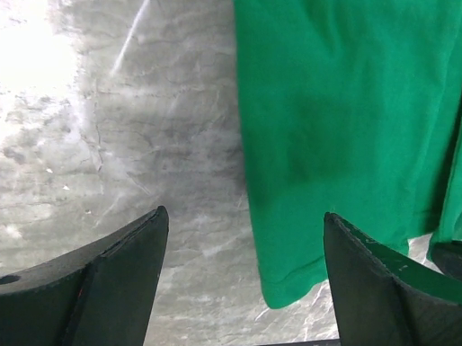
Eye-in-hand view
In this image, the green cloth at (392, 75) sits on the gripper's right.
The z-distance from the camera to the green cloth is 17.1 cm.
